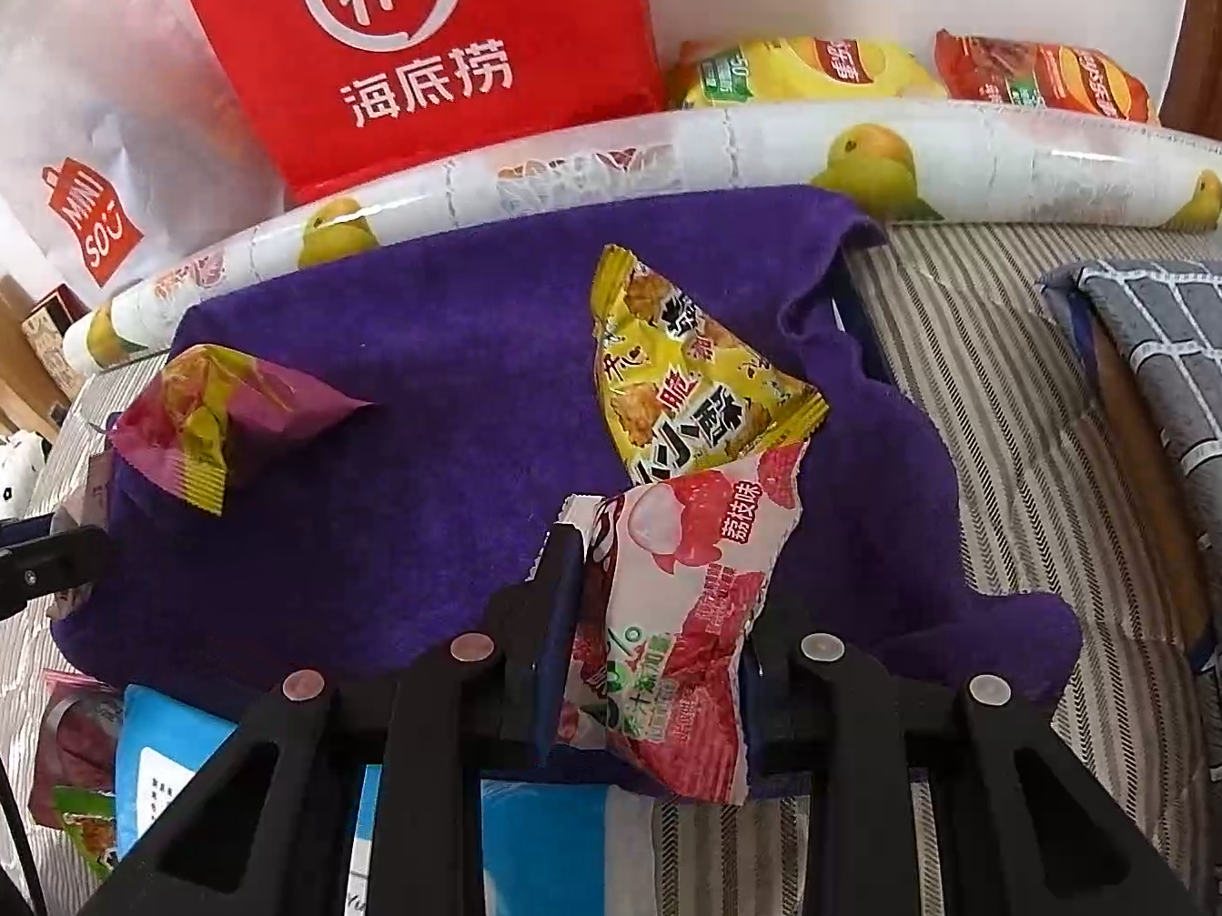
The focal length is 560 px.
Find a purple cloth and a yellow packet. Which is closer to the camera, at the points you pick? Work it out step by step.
Purple cloth: pixel (375, 540), depth: about 17.9 cm
Yellow packet: pixel (689, 400), depth: about 15.7 cm
Comparison: 15.7 < 17.9
Closer: yellow packet
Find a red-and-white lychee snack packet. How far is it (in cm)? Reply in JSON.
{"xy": [683, 552], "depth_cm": 9.7}
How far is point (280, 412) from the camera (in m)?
0.181
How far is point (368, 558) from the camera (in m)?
0.175
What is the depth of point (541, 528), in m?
0.174
